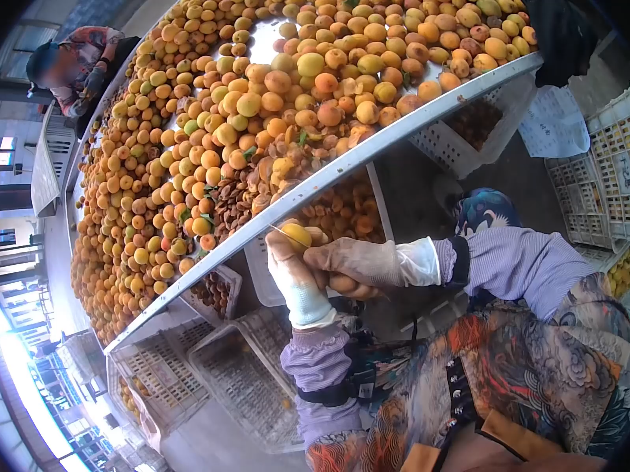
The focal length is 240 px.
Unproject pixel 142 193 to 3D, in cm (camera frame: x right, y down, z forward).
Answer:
(-48.8, -12.4, 54.9)

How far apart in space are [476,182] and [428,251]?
590mm

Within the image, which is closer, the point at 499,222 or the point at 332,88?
the point at 499,222

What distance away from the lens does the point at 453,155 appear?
0.543 m

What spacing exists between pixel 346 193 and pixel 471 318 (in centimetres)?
50.9

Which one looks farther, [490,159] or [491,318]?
[490,159]

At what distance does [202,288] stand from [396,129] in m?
0.981

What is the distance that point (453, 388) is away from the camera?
217 millimetres

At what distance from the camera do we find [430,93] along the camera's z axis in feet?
0.963

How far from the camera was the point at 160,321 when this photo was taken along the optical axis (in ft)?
3.721

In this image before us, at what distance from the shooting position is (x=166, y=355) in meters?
0.715

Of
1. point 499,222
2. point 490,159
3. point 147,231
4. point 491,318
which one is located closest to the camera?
point 499,222

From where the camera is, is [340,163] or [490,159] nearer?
[340,163]

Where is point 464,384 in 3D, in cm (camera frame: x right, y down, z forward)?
(18.1, 17.8, 20.8)

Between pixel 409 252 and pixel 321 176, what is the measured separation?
16.4cm

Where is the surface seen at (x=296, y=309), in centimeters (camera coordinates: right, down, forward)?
(-2.3, 9.1, 28.9)

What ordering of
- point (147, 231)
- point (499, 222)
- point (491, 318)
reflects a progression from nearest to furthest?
point (499, 222) < point (491, 318) < point (147, 231)

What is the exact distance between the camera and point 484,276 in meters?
0.232

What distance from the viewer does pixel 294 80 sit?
35.9cm

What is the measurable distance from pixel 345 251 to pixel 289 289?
3.23 inches

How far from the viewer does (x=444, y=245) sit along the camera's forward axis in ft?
0.846

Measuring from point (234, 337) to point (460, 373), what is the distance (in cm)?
96.6

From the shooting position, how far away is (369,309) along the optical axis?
765mm
